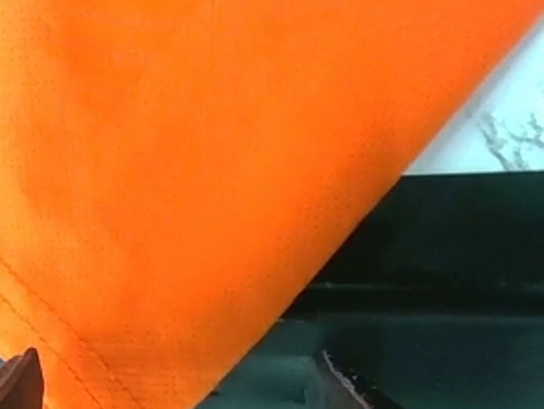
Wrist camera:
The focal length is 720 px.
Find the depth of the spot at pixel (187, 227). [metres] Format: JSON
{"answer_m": 0.143}
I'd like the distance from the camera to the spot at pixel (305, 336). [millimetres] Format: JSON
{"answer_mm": 149}
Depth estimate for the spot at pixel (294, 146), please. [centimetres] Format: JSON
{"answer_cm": 13.6}
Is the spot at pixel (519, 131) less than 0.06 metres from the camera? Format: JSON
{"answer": false}
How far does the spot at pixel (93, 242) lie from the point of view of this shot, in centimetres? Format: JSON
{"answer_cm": 14.8}
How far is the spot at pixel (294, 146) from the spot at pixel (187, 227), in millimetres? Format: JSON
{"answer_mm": 27}
